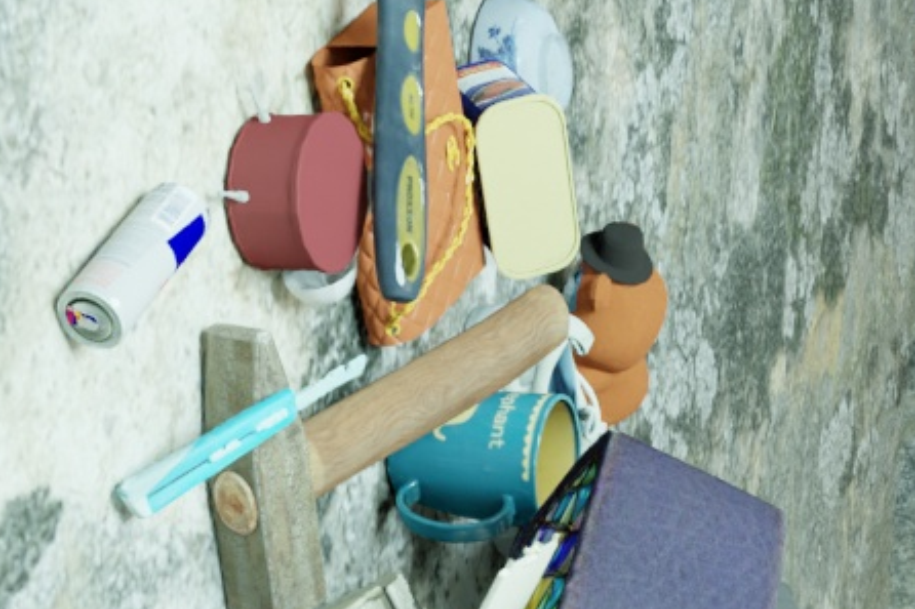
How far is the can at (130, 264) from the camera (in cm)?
85.0
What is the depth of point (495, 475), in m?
1.109
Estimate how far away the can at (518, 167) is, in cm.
117.7
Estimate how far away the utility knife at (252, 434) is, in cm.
91.2
